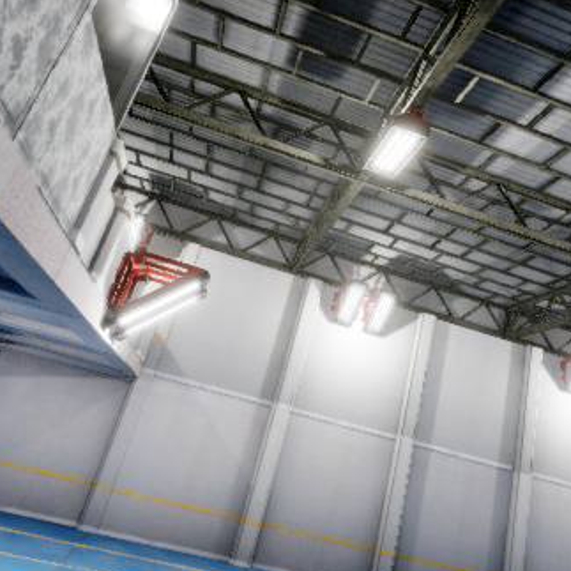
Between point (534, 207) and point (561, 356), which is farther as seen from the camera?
point (561, 356)

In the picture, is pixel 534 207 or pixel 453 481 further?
pixel 453 481

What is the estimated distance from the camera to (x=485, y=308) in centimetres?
1910

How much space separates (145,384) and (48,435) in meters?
2.65

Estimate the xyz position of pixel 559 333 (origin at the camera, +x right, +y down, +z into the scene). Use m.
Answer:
(9.74, 1.65, 19.36)

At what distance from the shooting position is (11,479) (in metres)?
16.1

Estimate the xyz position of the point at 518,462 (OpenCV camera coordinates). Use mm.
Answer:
(7404, 5459, 17855)

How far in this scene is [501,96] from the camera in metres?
9.04

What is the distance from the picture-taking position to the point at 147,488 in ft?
53.6

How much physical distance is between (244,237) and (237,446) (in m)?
6.16

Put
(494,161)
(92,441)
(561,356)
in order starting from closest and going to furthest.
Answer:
(494,161)
(92,441)
(561,356)

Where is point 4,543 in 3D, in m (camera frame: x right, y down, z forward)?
(-5.50, 5.03, 12.91)

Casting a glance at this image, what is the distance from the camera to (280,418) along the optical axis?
16987 millimetres

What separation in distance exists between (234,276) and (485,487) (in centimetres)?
1007

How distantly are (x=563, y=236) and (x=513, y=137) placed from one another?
14.3 feet

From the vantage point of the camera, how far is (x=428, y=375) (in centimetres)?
1821

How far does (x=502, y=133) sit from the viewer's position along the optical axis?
10.0 m

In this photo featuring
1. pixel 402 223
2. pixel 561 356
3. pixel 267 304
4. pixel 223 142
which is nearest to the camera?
pixel 223 142

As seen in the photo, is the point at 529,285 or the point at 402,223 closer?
the point at 402,223

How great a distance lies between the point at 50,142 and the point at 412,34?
6.16 metres

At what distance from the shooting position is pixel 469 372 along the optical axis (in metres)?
18.4

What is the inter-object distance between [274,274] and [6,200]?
565 inches

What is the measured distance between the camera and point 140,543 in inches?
631
